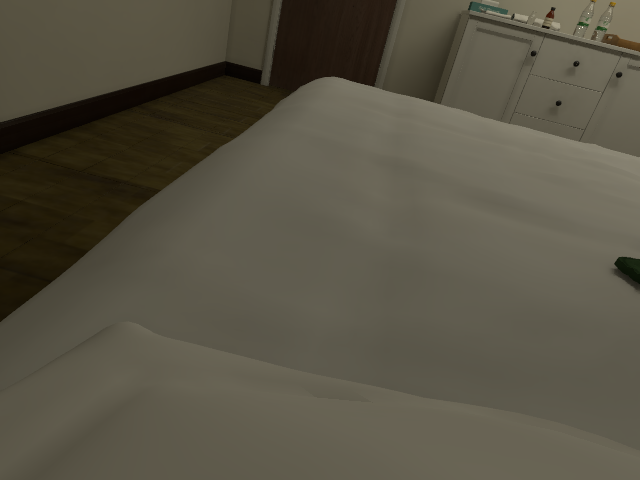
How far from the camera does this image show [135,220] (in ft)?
1.238

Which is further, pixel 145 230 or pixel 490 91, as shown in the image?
pixel 490 91

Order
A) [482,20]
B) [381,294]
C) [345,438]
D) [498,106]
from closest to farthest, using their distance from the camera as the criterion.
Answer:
[345,438]
[381,294]
[482,20]
[498,106]

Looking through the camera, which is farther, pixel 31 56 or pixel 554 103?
pixel 554 103

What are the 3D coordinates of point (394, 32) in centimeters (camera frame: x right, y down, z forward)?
(52.0, -144.9, 324.7)

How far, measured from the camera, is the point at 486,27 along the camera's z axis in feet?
9.147

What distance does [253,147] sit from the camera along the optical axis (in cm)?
54.0

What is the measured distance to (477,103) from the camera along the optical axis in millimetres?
2988

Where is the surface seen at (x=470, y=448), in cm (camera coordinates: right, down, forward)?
(2.2, 3.0, 6.7)

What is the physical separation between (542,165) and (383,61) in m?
2.797

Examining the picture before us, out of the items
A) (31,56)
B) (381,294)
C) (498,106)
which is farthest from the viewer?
(498,106)

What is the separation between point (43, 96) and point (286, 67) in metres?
2.069

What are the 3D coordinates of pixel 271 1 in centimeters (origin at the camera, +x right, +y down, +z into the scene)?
(-34.4, -169.0, 329.5)

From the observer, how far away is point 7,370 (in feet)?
0.676

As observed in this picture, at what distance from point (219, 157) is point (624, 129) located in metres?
3.196

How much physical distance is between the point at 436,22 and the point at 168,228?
334.2 centimetres

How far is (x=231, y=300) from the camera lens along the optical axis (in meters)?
0.282

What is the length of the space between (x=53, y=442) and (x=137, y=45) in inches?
99.13

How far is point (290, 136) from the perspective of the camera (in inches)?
24.01

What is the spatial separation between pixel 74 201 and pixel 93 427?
148.8 cm

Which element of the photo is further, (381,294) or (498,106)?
(498,106)

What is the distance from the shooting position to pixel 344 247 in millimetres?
377

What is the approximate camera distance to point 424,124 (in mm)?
897
